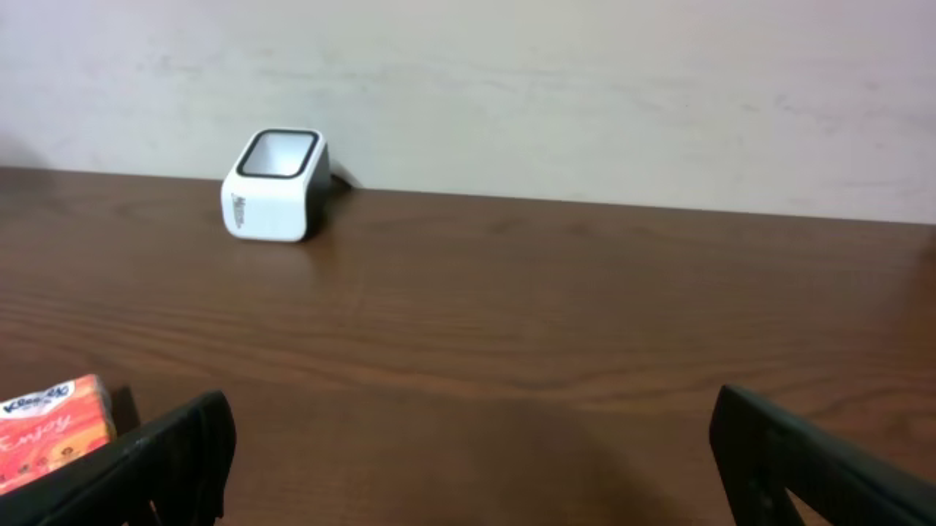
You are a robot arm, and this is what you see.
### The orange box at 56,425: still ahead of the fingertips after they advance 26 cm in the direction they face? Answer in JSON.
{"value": false}

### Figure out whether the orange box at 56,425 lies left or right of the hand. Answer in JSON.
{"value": "left"}

